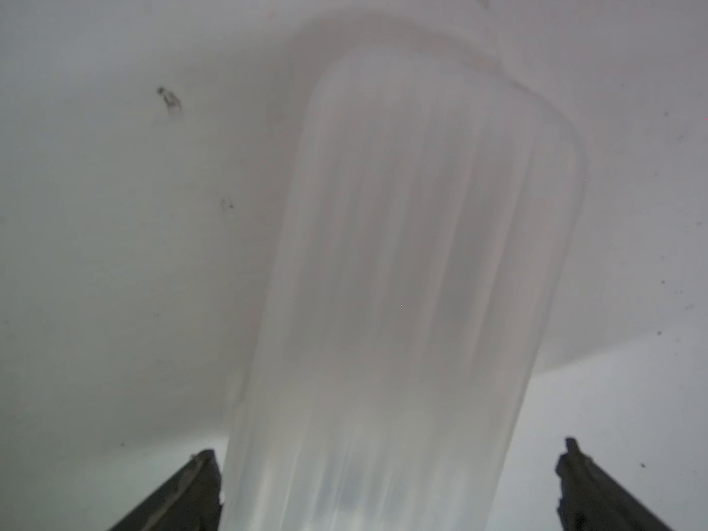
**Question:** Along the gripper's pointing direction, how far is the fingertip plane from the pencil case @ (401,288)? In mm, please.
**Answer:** 32mm

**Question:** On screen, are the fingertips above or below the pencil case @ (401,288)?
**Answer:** below

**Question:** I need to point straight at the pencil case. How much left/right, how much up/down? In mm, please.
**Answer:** 1mm to the right, 37mm up

